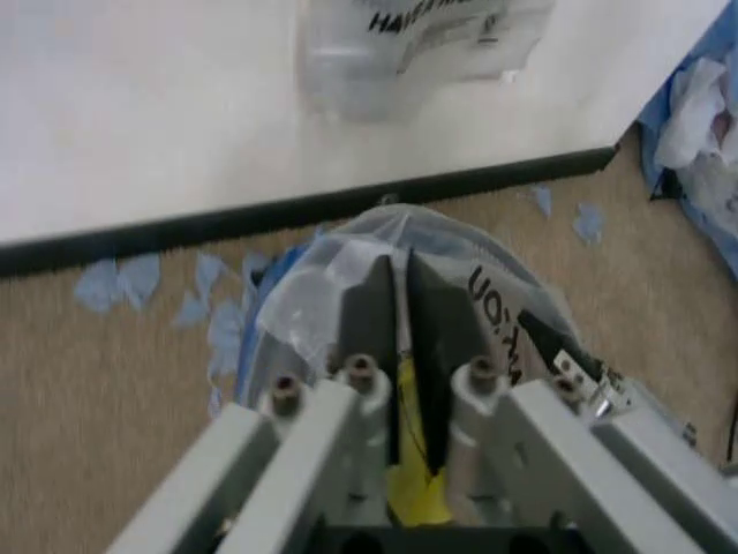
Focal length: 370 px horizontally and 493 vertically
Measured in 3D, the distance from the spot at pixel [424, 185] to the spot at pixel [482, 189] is 5 inches.
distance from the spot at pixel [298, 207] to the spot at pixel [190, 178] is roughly 6 inches
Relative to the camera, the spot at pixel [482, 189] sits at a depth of 27 inches.
